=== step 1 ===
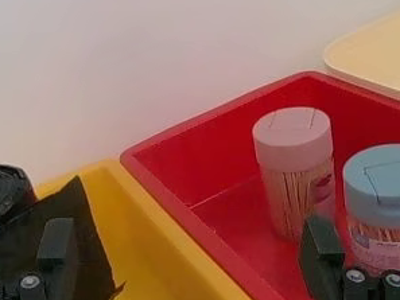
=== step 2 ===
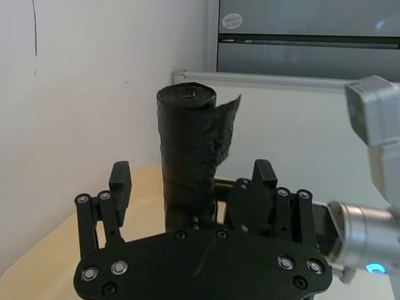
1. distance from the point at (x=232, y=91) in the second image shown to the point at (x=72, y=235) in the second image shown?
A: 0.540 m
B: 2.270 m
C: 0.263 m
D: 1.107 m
A
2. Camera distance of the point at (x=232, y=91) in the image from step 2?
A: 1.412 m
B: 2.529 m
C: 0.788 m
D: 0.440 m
C
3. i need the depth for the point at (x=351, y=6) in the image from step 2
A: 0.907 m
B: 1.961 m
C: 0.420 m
A
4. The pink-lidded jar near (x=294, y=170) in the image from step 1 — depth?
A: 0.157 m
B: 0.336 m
B
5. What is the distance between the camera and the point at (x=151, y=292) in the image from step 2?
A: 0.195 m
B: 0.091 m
B
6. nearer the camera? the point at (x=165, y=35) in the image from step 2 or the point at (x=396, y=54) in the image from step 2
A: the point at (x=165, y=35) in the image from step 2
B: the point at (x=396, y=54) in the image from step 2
A
